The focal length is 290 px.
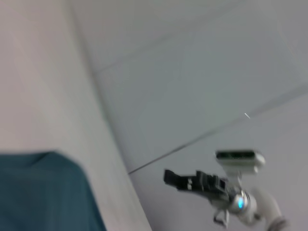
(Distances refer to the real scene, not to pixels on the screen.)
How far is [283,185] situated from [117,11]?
81.4 cm

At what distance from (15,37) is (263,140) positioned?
0.71m

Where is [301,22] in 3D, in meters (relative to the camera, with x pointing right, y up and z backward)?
(0.483, 0.306, -0.950)

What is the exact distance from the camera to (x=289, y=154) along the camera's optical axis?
86.1 centimetres

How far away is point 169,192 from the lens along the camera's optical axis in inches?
35.90

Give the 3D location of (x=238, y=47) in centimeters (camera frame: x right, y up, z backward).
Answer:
(28.9, 23.1, -97.1)

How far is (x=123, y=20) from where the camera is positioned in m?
1.08

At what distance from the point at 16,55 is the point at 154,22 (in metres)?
0.62

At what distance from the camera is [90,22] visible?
1.11 m

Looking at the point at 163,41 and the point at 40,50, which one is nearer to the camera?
the point at 40,50

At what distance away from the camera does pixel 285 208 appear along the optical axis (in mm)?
833

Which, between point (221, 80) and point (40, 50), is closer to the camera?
point (40, 50)

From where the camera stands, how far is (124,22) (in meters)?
1.08

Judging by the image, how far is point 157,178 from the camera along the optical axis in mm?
928

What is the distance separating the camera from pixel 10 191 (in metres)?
0.31

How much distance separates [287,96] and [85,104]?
1.977ft
